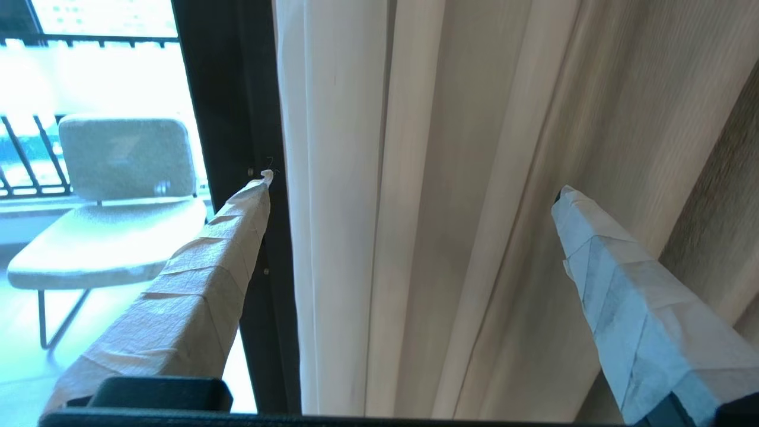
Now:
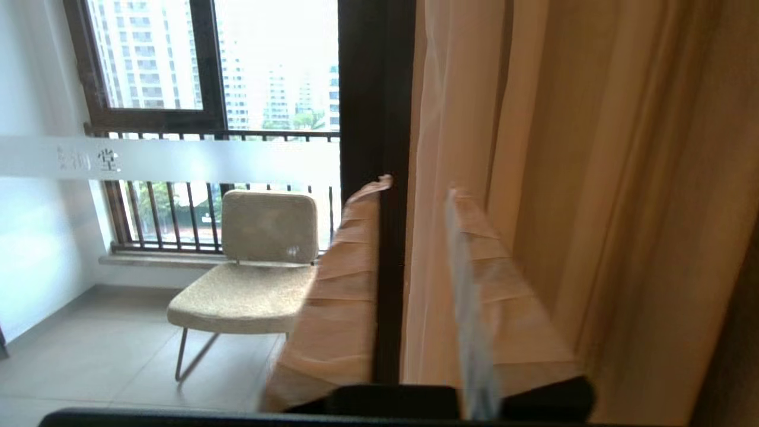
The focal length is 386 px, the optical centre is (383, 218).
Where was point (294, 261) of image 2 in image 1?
[171, 195]
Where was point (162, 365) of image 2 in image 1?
[20, 335]
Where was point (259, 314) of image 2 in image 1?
[136, 261]
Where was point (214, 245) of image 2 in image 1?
[62, 186]
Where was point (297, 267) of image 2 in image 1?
[177, 201]
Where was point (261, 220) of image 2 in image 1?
[118, 152]
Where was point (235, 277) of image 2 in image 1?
[98, 222]
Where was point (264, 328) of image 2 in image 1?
[146, 276]
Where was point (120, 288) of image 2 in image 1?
out of view
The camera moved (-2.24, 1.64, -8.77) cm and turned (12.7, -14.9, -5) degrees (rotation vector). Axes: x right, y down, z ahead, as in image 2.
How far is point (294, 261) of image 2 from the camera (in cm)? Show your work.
Same point in image 1: (171, 195)
Lens distortion: small
With the camera's turn undone = (171, 195) rotated by (-12.7, 14.9, 5) degrees = (286, 267)
Shift in x = 286 - 294 = -8 px, too small to triangulate
Depth ≈ 184.7 cm
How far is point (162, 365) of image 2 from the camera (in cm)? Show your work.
Same point in image 1: (20, 335)
Lens distortion: small
With the camera's turn undone = (20, 335) rotated by (-12.7, 14.9, 5) degrees = (145, 379)
Shift in x = 145 - 162 = -17 px
Pixels from centre = 145 - 383 = -238 px
Depth = (focal length × move right - pixels from centre × move ahead) / shift = (386 × (-2.24) - (-238) × (-8.77)) / (-17) = (-864.64 - 2087.26) / (-17) = -2951.9 / (-17) = 173.6 cm
